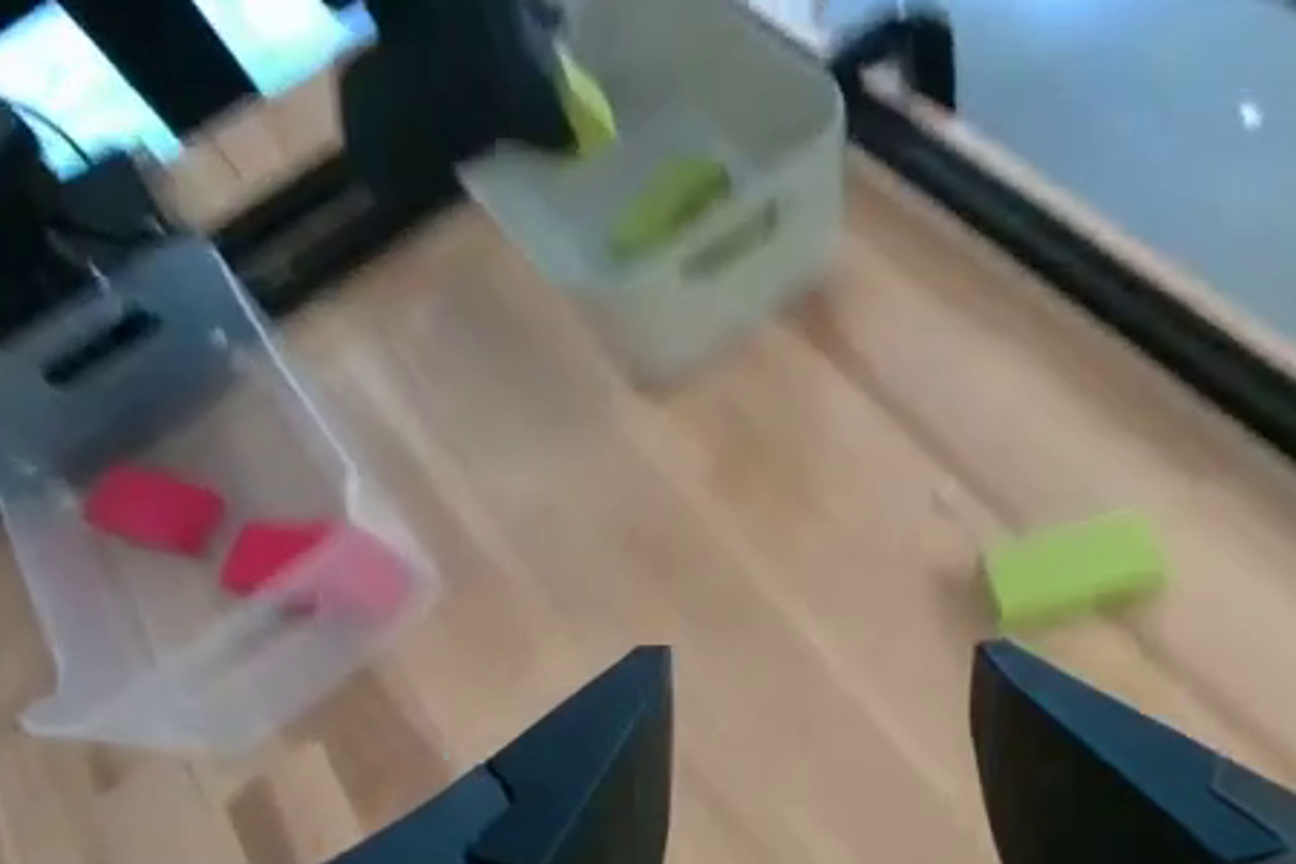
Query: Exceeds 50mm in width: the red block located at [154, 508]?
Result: nope
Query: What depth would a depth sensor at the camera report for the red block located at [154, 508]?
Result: 427mm
